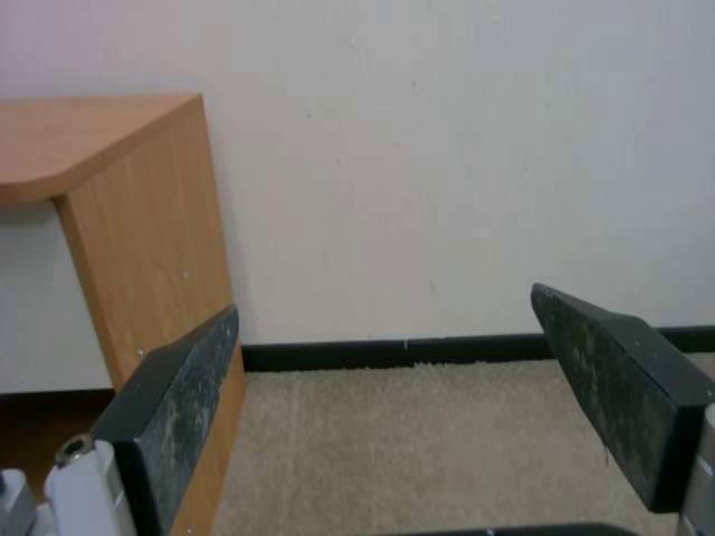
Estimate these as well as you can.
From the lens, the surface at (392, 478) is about 64.2 centimetres away.
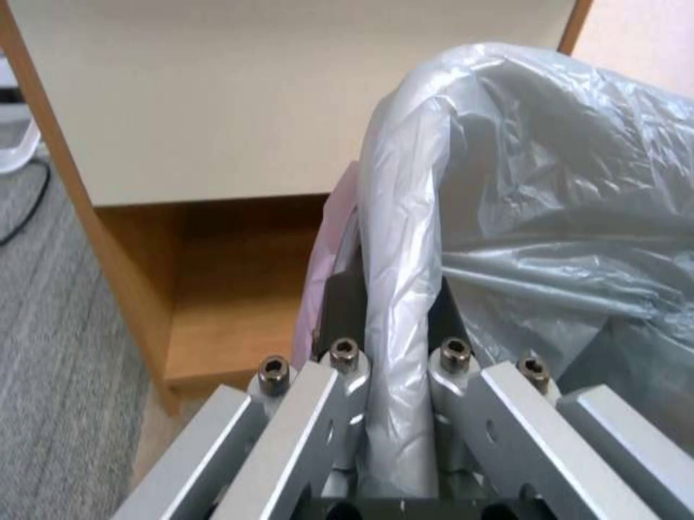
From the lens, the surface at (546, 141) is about 13.9 centimetres away.
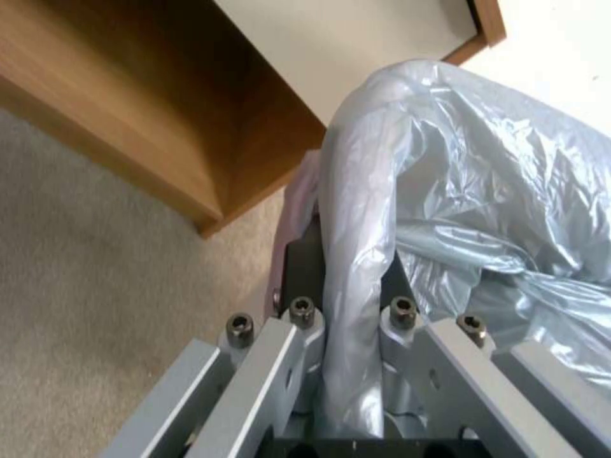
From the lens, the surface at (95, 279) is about 38.0 centimetres away.
